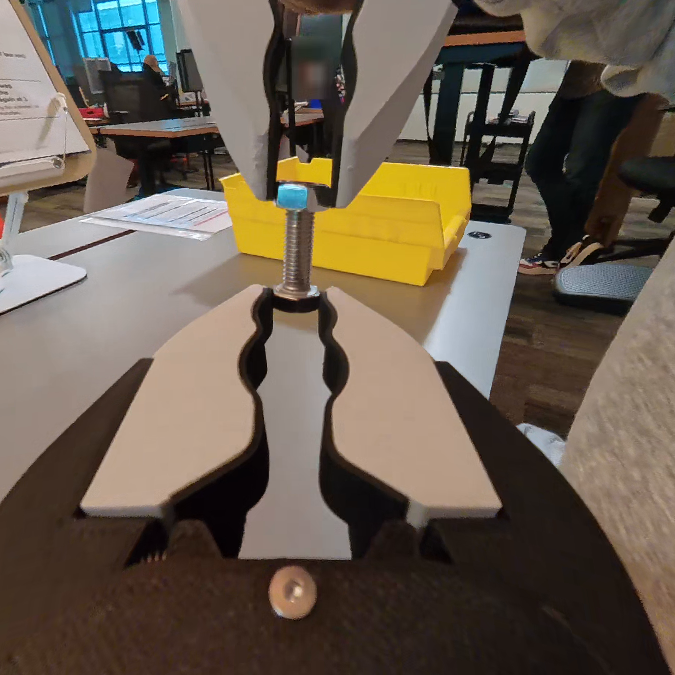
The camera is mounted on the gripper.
Of pixel 556,219 and pixel 351,503, which one is farther from the camera?
Pixel 556,219.
how far is pixel 556,219 from pixel 374,53 in real life
Approx. 231.8 cm.
Judging by depth only, is pixel 19,302 nearer to the viewer than pixel 374,53? Yes or no?
No.
Distance, pixel 479,174 to pixel 19,302?
Approx. 279.2 cm.
